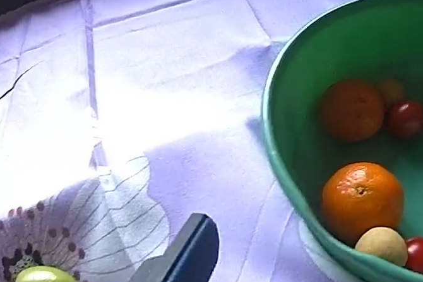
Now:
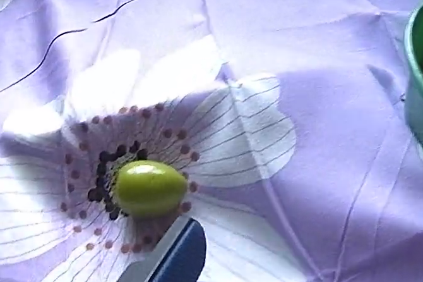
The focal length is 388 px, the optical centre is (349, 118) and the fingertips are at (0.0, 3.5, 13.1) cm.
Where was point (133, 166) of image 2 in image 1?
[27, 273]
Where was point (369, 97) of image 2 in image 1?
[243, 165]
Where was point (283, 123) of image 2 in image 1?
[153, 211]
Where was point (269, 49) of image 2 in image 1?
[151, 111]
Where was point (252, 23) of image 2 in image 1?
[138, 78]
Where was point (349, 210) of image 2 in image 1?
out of view
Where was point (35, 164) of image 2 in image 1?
out of view
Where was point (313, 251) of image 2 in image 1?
out of view
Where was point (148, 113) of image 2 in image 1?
[32, 214]
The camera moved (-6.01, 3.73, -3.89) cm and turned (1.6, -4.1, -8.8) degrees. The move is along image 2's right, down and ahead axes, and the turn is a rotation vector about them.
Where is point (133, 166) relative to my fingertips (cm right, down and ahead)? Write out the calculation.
In image 1: (27, 273)
Lens distortion: too large to triangulate
Depth by eye ≈ 19.8 cm
Right of the camera ≈ -12.4 cm
Down from the camera ≈ 2.8 cm
From the fingertips = (right, down, depth) - fingertips = (-12.4, 2.8, 19.8) - (0.0, 3.5, 13.1) = (-12.4, -0.7, 6.7) cm
Would the fingertips close on that exact spot? no
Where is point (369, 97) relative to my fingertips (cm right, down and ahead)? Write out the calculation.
In image 1: (243, 165)
Lens distortion: small
Without the rotation = (243, 165) rotated by (-1.6, 4.1, 8.8) degrees = (265, 161)
Disparity in x = 265 - 369 = -104 px
Pixels from centre = 265 - 349 = -84 px
Depth = (focal length · move right - pixels from centre · move ahead) / disparity = (388 · (-6.01) - (-84) · (-3.89)) / (-104) = (-2331.88 - 326.76) / (-104) = -2658.64 / (-104) = 25.6 cm
Right of the camera = (x - centre x) · depth / focal length = (369 - 349) · 25.6 / 388 = 1.3 cm
Down from the camera = (y - centre y) · depth / focal length = (97 - 118) · 25.6 / 388 = -1.4 cm
From the fingertips = (right, down, depth) - fingertips = (1.3, -1.4, 25.6) - (0.0, 3.5, 13.1) = (1.3, -4.9, 12.5) cm
Would the fingertips close on that exact spot? no
